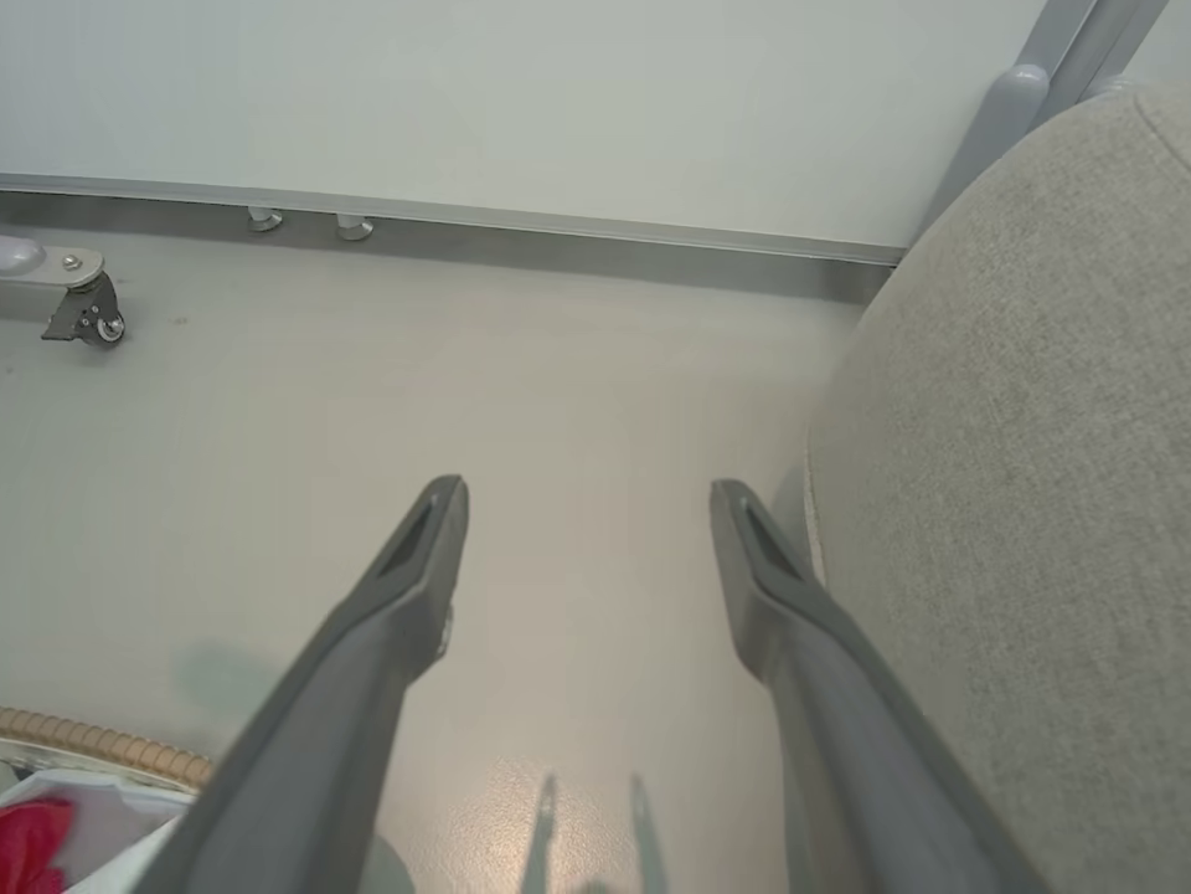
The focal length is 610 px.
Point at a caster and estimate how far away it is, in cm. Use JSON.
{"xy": [88, 318], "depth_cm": 52.3}
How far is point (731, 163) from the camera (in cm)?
50.6
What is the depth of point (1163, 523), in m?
0.140
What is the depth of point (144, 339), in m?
0.569
